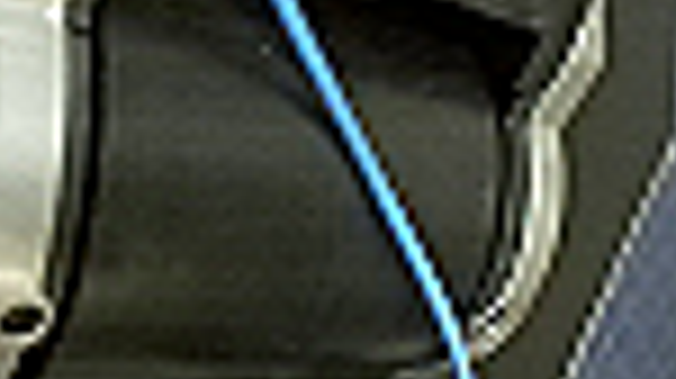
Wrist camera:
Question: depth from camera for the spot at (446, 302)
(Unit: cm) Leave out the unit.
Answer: 20.7

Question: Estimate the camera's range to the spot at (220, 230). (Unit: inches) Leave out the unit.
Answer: 6.8

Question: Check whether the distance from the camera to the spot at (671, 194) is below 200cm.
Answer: Yes

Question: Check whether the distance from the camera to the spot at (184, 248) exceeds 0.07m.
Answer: Yes

